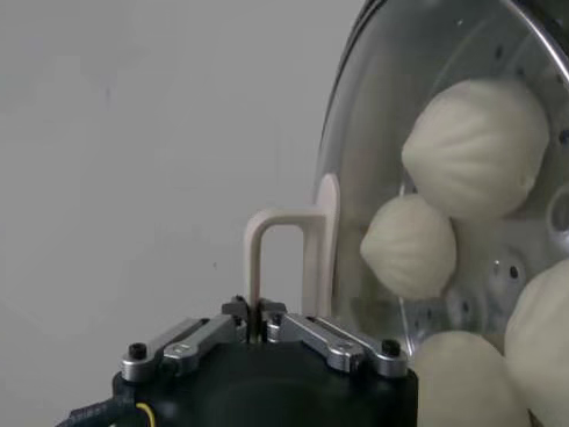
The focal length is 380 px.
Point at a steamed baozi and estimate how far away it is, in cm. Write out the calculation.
Location: (408, 246)
Edges: (373, 218), (449, 278)
Size in pixels = √((449 - 373)² + (278 - 218)²) = 97 px
Real size ≈ 6.7 cm
Depth = focal length · real size / size in pixels = 380 · 6.7 / 97 = 26.2 cm
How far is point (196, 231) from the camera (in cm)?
50.6
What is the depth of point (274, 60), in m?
0.482
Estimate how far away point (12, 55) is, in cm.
47.6
